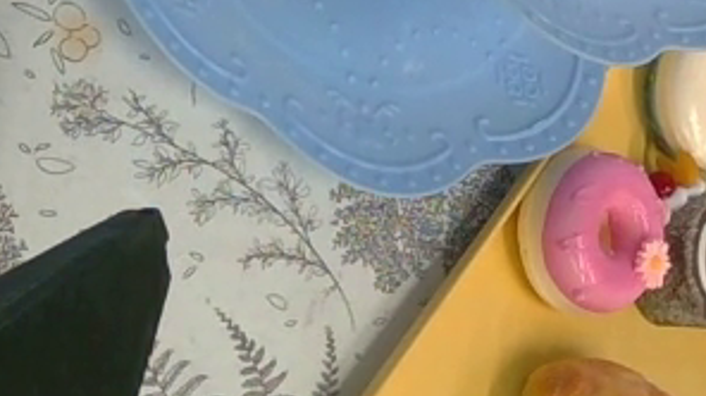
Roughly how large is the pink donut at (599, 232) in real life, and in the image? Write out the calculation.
Physical size ≈ 6.3 cm
Edge pixels: (592, 151), (592, 311)
Size in pixels = 311 - 151 = 160 px
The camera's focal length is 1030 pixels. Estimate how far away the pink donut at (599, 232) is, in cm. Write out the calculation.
Distance from the camera = focal length · physical size / size in pixels = 1030 · 6.3 / 160 = 40.6 cm
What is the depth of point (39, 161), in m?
0.30
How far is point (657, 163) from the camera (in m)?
0.48
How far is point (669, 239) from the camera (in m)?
0.44
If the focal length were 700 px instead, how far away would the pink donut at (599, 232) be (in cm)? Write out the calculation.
Distance from the camera = focal length · physical size / size in pixels = 700 · 6.3 / 160 = 27.6 cm
